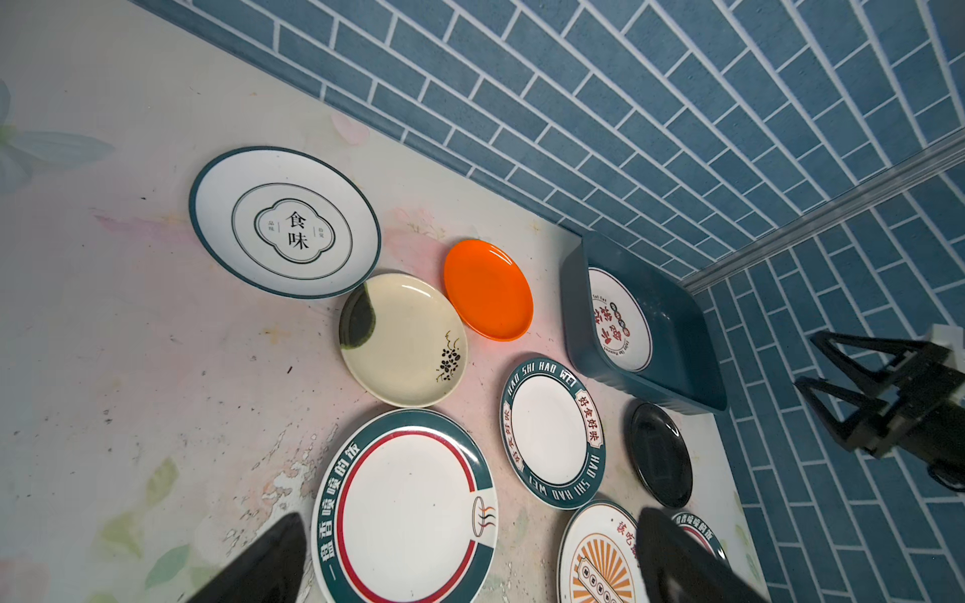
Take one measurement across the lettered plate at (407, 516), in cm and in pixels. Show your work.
Physical size ≈ 18.3 cm
Opposite edges: (314, 506), (496, 506)
Apparent size = 496 − 314 = 182 px
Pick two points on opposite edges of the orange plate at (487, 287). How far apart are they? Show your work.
Physical size ≈ 15.1 cm
Opposite edges: (458, 243), (518, 337)
Apparent size = √((518 − 458)² + (337 − 243)²) = 112 px
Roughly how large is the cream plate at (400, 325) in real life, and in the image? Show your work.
Physical size ≈ 15.1 cm
Opposite edges: (353, 291), (452, 390)
Apparent size = √((452 − 353)² + (390 − 291)²) = 140 px
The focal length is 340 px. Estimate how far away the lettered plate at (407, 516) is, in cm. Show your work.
Depth = focal length × physical size ÷ apparent size = 340 × 18.3 ÷ 182 = 34.2 cm
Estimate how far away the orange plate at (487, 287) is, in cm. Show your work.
Depth = focal length × physical size ÷ apparent size = 340 × 15.1 ÷ 112 = 45.8 cm
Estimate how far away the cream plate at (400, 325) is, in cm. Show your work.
Depth = focal length × physical size ÷ apparent size = 340 × 15.1 ÷ 140 = 36.7 cm
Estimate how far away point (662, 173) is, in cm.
60.2
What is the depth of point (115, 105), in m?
0.331
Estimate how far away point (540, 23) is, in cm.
41.6
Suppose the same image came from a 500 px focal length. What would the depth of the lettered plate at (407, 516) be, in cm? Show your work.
Depth = focal length × physical size ÷ apparent size = 500 × 18.3 ÷ 182 = 50.3 cm
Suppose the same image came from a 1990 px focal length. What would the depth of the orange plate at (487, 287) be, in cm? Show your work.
Depth = focal length × physical size ÷ apparent size = 1990 × 15.1 ÷ 112 = 268.3 cm
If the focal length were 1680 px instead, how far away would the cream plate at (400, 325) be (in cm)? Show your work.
Depth = focal length × physical size ÷ apparent size = 1680 × 15.1 ÷ 140 = 181.2 cm
